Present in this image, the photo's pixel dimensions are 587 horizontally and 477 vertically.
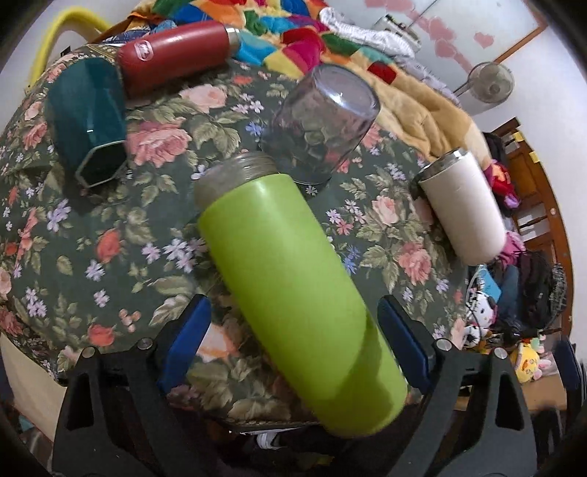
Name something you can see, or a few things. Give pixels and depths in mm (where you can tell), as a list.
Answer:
- inverted clear glass (323, 121)
- red flask (172, 55)
- teal hexagonal cup (88, 121)
- white tumbler (462, 209): 202 mm

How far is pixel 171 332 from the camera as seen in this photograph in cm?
7.4

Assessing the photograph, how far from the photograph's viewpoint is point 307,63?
1.185 feet

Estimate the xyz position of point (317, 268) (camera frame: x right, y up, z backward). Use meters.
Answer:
(0.010, -0.014, -0.100)

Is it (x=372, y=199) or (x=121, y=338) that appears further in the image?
(x=372, y=199)

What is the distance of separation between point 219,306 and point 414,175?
0.27 metres

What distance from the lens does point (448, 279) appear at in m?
0.24

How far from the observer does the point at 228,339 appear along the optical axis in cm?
13.2

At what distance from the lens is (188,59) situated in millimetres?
141

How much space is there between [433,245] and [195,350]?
267mm

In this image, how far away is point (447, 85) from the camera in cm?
133.4

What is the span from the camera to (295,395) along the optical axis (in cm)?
13.8

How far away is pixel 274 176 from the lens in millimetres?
105

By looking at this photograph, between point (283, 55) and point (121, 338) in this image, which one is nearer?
point (121, 338)

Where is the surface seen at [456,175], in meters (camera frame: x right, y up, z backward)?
(0.176, 0.066, -0.191)

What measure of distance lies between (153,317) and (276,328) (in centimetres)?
8.5

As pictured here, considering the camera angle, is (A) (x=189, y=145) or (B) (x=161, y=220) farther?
(A) (x=189, y=145)

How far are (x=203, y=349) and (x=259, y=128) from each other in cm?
18.1
